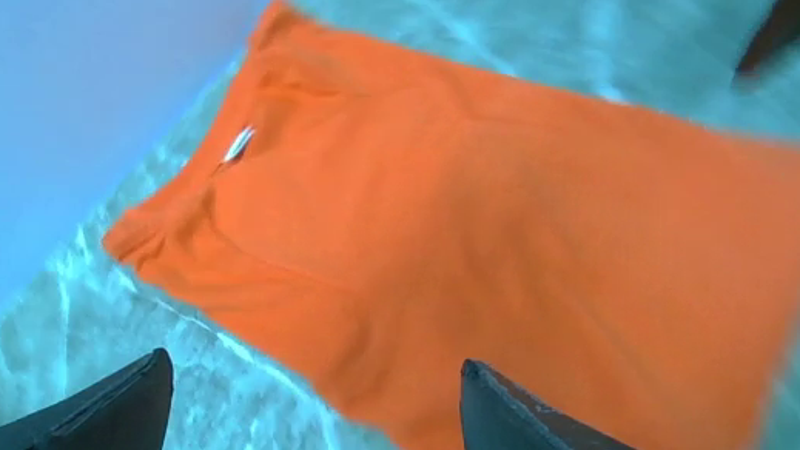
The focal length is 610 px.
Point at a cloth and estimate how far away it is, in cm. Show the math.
Position in the image: (421, 211)
Opposite edges: (165, 186), (784, 358)
Apparent span = √((784 − 165)² + (358 − 186)²) = 642 px
Actual span ≈ 40.2 cm
Distance = focal length × actual span ÷ apparent span = 610 × 40.2 ÷ 642 = 38.2 cm
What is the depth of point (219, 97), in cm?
48.1
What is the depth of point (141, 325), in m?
0.418
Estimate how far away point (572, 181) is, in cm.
36.1
